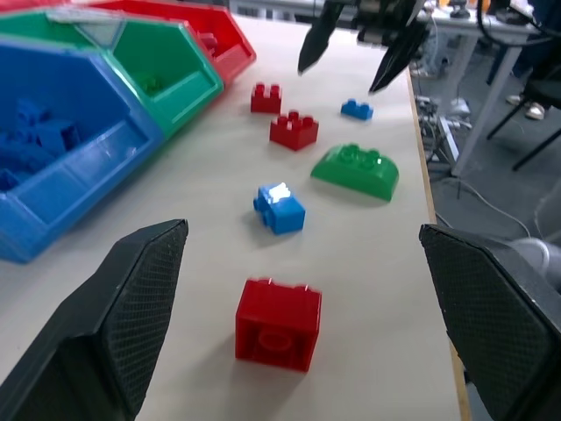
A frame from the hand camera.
Q: From the red block at column 277, row 316, how far is the large green block at column 180, row 92, in centimeters?
A: 21.8
Q: What's the red block at column 277, row 316's width, in centimeters?
A: 3.1
Q: camera to the red block at column 277, row 316 distance pls
(Unit: centimeters)
A: 13.0
